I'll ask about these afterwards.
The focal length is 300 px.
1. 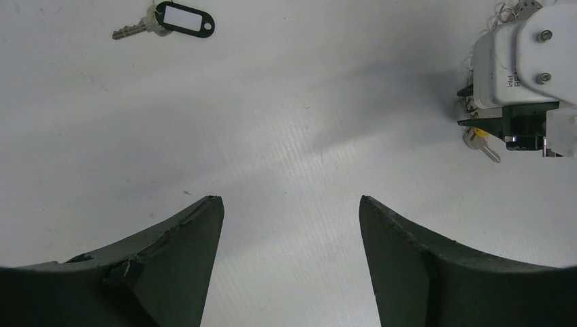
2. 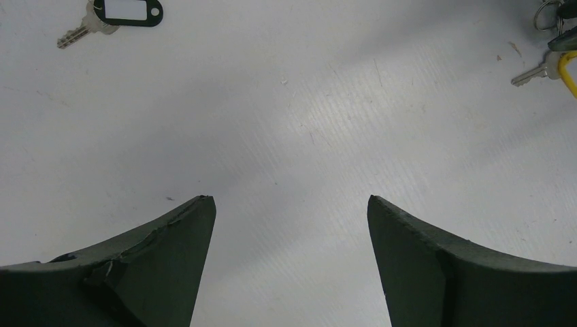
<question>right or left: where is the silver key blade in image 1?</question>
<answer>left</answer>
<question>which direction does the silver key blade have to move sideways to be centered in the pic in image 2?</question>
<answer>left</answer>
